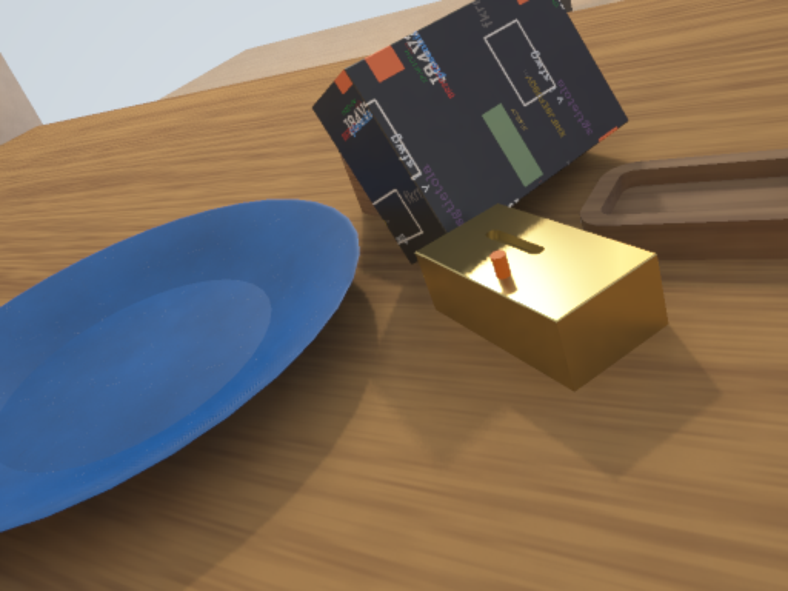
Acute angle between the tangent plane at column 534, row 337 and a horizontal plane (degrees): 90
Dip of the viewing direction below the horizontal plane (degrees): 29
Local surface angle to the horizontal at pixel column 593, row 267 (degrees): 0
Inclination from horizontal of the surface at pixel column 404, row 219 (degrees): 90
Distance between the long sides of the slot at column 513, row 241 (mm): 6
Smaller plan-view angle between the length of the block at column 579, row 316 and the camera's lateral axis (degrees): 59
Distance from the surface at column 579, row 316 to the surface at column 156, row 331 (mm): 232
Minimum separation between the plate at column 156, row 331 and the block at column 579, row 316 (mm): 28
